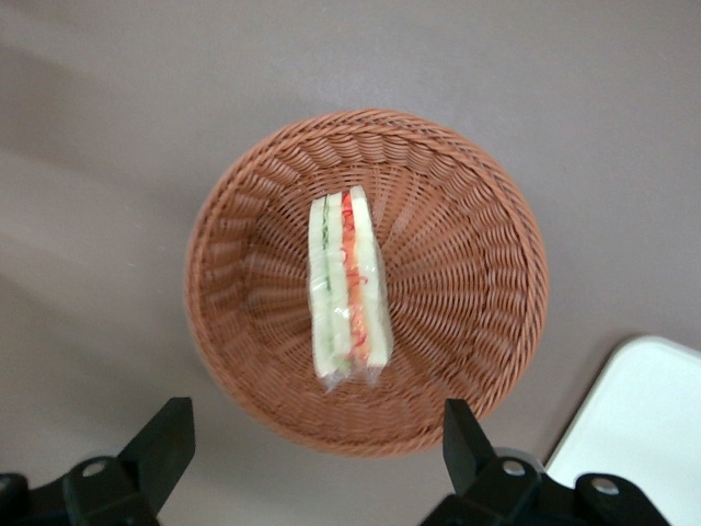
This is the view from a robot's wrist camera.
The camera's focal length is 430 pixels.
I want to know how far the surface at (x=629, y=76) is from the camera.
34.6 cm

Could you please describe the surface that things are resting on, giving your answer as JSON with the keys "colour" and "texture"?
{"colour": "grey", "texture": "smooth and plain"}

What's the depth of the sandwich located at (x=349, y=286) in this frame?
29.4 cm

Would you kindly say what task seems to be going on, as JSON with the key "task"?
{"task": "The gripper seems to be positioned to pick up or place a wrapped food item"}

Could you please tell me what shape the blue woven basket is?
It's round, but brown, not blue.

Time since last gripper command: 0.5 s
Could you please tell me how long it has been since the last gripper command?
It has been 0.5 s since the last gripper command.

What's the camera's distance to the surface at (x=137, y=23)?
35.2 cm

